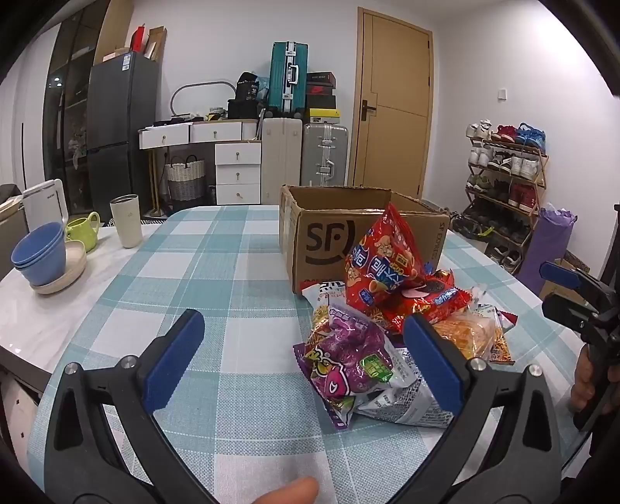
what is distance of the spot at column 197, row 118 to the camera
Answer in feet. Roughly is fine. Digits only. 7
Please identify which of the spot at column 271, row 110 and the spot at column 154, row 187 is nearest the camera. spot at column 271, row 110
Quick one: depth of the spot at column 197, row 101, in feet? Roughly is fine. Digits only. 7
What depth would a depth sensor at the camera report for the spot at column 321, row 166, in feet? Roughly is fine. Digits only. 7
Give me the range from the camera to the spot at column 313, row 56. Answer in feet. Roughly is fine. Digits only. 8
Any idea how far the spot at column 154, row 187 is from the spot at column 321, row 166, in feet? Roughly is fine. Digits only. 6
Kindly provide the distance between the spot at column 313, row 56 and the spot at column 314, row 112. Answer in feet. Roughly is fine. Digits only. 4
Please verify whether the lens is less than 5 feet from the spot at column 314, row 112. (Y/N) N
